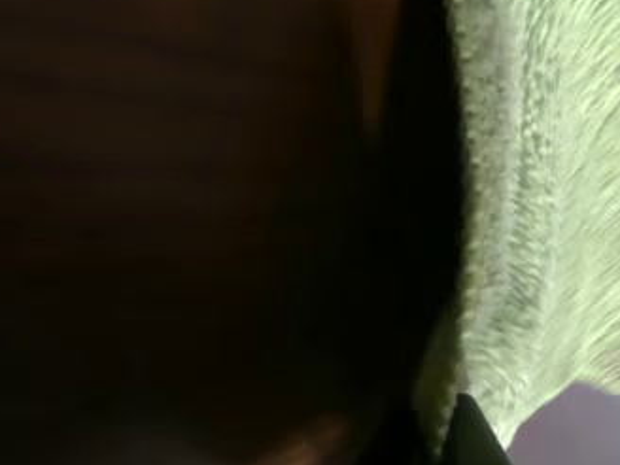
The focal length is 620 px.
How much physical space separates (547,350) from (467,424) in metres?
0.070

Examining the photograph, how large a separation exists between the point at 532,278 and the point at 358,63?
0.066 meters

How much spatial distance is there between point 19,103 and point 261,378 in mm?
47

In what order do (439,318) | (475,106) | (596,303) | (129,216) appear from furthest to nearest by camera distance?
(596,303) → (439,318) → (475,106) → (129,216)

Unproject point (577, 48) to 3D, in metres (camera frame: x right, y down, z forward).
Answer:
(0.044, -0.031, 0.095)

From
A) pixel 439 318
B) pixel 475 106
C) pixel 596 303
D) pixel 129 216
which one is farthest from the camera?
pixel 596 303

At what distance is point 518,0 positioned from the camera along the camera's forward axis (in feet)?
0.259

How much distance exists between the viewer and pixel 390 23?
0.071 metres

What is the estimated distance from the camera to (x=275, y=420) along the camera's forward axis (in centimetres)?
8.9

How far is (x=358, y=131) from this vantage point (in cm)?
7.5

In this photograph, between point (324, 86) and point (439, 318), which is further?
point (439, 318)

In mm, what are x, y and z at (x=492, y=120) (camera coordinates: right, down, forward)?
(27, -16, 86)

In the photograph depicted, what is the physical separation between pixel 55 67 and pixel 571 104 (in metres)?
0.083

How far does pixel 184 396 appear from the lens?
0.244 ft

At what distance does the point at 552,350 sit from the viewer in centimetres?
14.2

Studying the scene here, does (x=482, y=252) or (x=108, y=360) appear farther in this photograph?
(x=482, y=252)

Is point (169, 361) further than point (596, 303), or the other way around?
point (596, 303)

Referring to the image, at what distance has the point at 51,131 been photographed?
5.1 cm

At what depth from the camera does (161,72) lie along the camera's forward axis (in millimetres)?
55

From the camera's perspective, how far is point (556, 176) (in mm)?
104

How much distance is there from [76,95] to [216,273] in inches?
0.99

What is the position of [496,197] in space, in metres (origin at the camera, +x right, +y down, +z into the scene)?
(0.029, -0.005, 0.094)
